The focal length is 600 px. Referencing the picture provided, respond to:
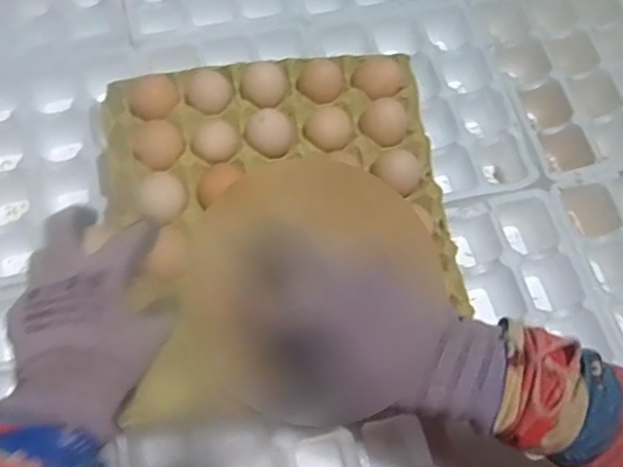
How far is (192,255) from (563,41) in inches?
19.20

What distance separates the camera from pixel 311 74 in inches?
21.12

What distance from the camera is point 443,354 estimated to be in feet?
1.039

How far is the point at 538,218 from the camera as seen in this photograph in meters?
0.607

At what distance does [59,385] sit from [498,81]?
0.527 m

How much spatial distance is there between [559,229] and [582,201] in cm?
6.6

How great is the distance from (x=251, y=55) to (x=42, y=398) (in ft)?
1.433

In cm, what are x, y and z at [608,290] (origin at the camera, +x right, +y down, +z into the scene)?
(27.5, 5.3, 57.3)

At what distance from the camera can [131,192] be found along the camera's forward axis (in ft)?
1.575

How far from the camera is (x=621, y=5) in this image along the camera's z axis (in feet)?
2.331

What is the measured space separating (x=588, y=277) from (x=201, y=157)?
1.220 feet

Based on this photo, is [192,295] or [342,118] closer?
[192,295]

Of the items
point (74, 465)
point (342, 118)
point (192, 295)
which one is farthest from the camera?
point (342, 118)

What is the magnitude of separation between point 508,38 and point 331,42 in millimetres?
205

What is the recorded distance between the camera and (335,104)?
1.753 feet

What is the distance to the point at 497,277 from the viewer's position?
0.573 metres

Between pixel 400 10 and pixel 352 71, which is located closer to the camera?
pixel 352 71

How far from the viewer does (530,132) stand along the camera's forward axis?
0.633m

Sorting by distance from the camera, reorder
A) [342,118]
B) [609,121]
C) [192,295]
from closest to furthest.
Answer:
1. [192,295]
2. [342,118]
3. [609,121]

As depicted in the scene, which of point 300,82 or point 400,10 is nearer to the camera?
point 300,82

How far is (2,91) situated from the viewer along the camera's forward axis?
612mm

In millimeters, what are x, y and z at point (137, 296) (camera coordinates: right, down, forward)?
(-132, 48, 452)

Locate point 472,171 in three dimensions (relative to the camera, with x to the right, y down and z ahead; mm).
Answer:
(161, -62, 614)
